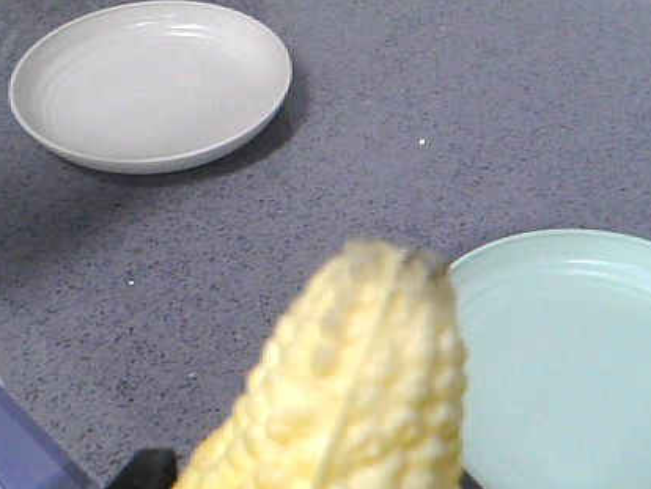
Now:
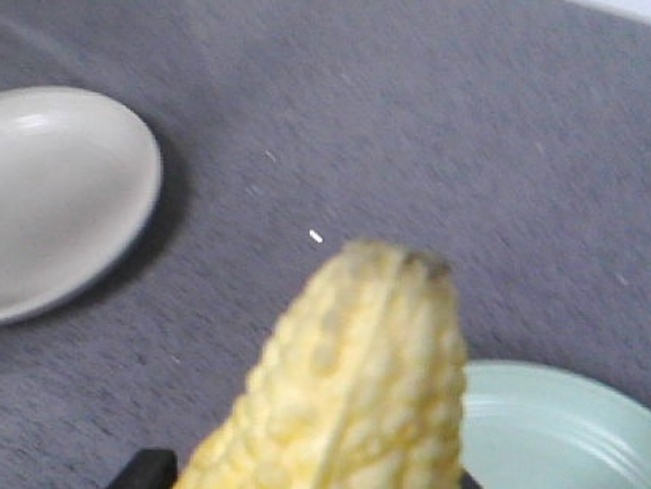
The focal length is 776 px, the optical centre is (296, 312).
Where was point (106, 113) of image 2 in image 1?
[240, 28]
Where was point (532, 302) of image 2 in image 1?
[611, 204]
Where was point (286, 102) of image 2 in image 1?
[393, 43]
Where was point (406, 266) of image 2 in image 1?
moved
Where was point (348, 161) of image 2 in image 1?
[449, 90]
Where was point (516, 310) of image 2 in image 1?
[598, 209]
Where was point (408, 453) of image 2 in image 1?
moved
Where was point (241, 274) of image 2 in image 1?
[358, 162]
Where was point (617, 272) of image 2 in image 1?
out of view
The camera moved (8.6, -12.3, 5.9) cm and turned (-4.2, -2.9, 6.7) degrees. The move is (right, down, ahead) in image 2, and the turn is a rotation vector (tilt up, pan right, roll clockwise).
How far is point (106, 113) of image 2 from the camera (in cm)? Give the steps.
In image 1: (240, 28)
Lens distortion: small
Corrected for the turn = (240, 28) rotated by (4.2, 2.9, -6.7) degrees = (241, -31)
Disparity in y = -31 - 113 = -144 px
Pixels from centre = -31 - 312 = -343 px
Depth = (focal length * move down - pixels from centre * move ahead) / disparity = (776 * (-12.3) - (-343) * 5.9) / (-144) = (-9544.8 - (-2023.7)) / (-144) = -7521.1 / (-144) = 52.2 cm
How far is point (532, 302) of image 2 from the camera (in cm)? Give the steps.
In image 1: (611, 204)
Lens distortion: small
Corrected for the turn = (611, 204) rotated by (4.2, 2.9, -6.7) degrees = (644, 102)
Disparity in y = 102 - 302 = -200 px
Pixels from centre = 102 - 312 = -210 px
Depth = (focal length * move down - pixels from centre * move ahead) / disparity = (776 * (-12.3) - (-210) * 5.9) / (-200) = (-9544.8 - (-1239)) / (-200) = -8305.8 / (-200) = 41.5 cm
